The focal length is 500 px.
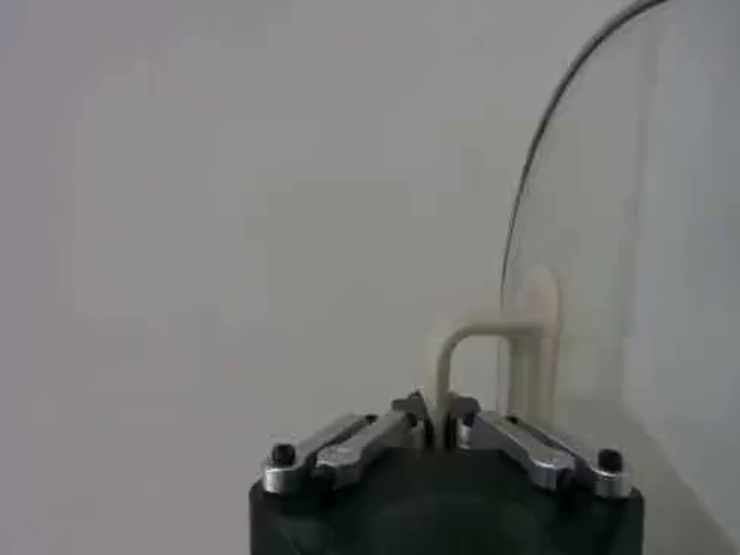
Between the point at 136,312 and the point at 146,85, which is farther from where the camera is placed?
the point at 136,312

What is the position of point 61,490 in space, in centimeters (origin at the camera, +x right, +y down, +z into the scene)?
(-40.0, 27.7, 67.5)

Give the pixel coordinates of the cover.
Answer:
[715, 242]

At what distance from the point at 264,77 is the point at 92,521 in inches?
24.15

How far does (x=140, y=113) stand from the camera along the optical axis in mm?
518

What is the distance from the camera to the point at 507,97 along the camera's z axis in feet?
1.540

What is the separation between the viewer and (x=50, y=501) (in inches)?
26.84

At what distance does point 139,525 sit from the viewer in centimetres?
68.2

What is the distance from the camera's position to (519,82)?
464mm

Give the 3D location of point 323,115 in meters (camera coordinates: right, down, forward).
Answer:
(-0.045, -0.160, 0.495)

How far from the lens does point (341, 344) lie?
0.569 meters

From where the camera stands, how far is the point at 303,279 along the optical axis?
1.803ft

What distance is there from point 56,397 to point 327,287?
37.1cm

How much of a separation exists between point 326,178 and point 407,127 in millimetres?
97

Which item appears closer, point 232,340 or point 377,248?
point 377,248

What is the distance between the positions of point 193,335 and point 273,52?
0.320m

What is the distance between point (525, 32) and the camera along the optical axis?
1.480ft

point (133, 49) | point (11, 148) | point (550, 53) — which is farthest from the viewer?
point (11, 148)
